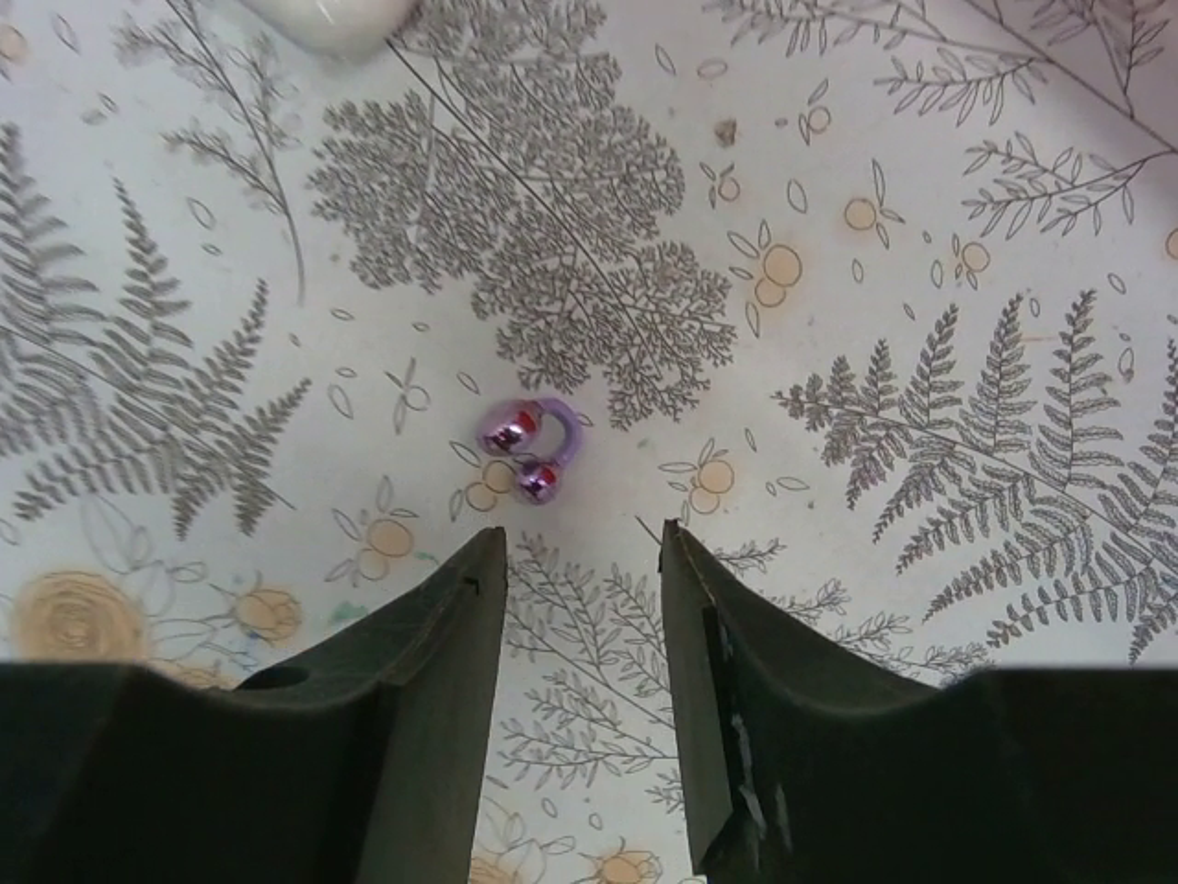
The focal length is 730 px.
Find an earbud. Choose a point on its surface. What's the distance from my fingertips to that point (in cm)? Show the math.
Where the fingertips would meet: at (582, 543), depth ≈ 14.9 cm
Earbud: at (508, 428), depth ≈ 19.7 cm
Forward = object depth - fingertip depth = 19.7 - 14.9 = 4.8 cm
Right of the fingertips ≈ -2.1 cm
Down from the fingertips ≈ -2.5 cm
Total distance = √(forward² + right² + down²) = √(4.8² + (-2.1)² + (-2.5)²) = 5.8 cm
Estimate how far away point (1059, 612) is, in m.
0.216
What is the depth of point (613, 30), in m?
0.179
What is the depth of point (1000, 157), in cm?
18.7
